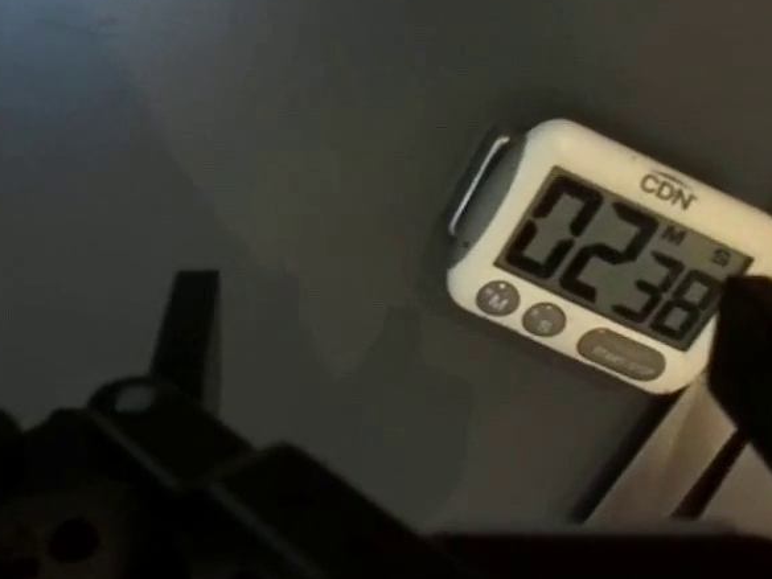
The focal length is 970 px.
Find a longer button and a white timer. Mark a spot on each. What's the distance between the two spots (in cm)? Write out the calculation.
Longer button: pixel (621, 354), depth ≈ 27.9 cm
White timer: pixel (612, 255), depth ≈ 27.0 cm
Offset in the image plane ≈ 2.9 cm
Depth offset = 27.9 - 27.0 = 0.9 cm
Distance = sqrt(offset in the image plane^2 + depth offset^2) = sqrt(2.9^2 + 0.9^2) = 3.0 cm
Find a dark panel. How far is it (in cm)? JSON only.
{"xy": [27, 60], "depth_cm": 29.3}
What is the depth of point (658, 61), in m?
0.277
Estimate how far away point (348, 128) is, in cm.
29.1
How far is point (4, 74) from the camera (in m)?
0.295
